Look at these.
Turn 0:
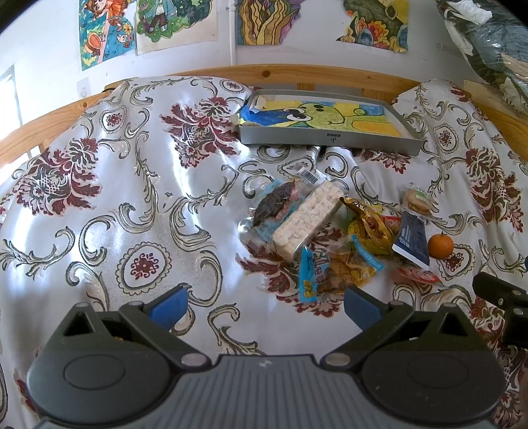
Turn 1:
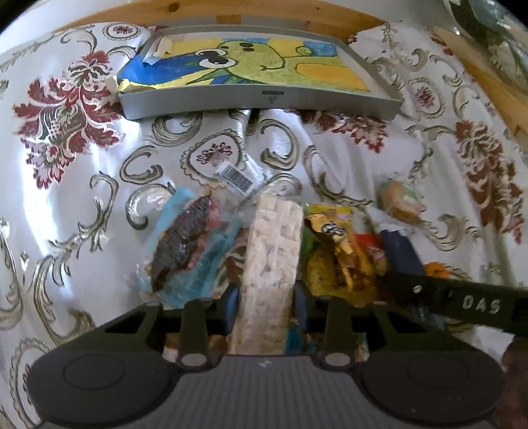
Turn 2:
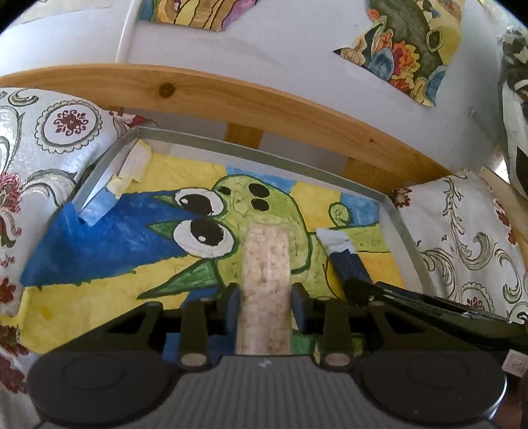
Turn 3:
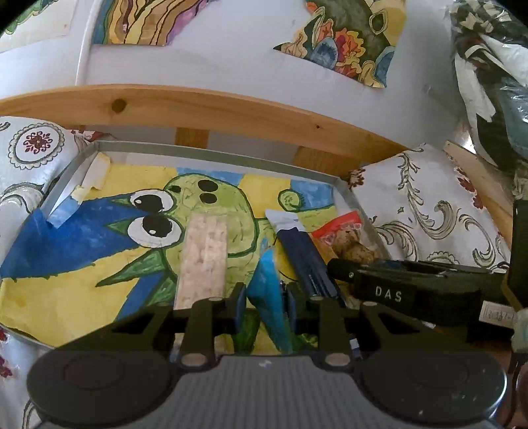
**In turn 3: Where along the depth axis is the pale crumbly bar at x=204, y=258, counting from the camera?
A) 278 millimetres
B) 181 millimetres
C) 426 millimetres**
B)

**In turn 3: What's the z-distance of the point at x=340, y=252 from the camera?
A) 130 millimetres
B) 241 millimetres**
B)

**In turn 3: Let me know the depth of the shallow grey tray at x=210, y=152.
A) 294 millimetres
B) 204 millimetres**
A)

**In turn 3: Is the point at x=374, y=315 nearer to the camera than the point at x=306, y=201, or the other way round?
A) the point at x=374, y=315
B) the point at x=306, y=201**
A)

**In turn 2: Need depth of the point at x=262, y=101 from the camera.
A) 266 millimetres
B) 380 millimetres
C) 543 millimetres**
A)

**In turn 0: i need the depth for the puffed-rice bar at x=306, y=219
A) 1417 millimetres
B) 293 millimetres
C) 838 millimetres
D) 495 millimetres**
B)

